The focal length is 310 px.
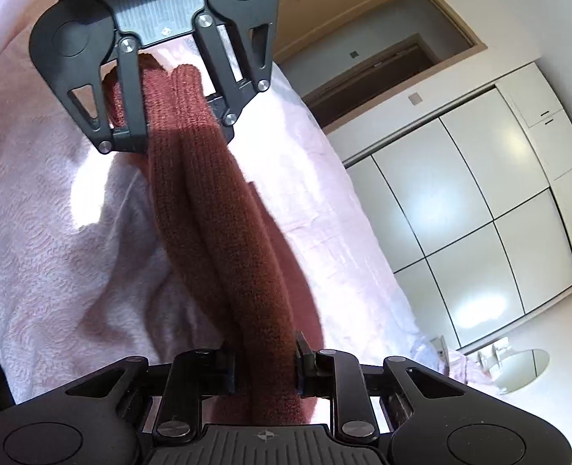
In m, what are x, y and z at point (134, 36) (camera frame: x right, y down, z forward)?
(-0.076, -0.105, 0.127)

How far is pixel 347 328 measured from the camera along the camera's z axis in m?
0.61

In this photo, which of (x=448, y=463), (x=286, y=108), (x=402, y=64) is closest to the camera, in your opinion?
(x=448, y=463)

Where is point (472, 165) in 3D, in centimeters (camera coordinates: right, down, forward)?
(140.7, -53.4, 204.1)

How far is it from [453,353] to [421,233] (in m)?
1.14

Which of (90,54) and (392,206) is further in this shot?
(392,206)

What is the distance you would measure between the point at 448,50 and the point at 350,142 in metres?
1.92

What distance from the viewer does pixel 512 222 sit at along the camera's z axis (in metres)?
1.93

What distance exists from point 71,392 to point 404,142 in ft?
8.14

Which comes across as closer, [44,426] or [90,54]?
[44,426]

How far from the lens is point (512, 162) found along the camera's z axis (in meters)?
1.92

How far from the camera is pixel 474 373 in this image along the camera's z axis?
40.81 inches

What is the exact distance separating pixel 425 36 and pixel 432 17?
271 mm

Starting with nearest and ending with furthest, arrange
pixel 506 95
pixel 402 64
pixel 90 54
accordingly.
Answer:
pixel 90 54, pixel 506 95, pixel 402 64

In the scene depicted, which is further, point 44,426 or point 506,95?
point 506,95

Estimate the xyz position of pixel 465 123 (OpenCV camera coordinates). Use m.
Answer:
(1.388, -0.872, 2.051)

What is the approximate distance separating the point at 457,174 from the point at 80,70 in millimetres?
2430

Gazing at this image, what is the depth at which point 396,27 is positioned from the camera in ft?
9.91

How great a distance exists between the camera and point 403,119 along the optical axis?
7.210 feet

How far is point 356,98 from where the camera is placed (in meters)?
3.36

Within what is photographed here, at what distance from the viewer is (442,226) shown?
6.977 ft

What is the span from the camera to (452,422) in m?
0.05

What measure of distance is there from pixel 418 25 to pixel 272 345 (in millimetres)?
4065
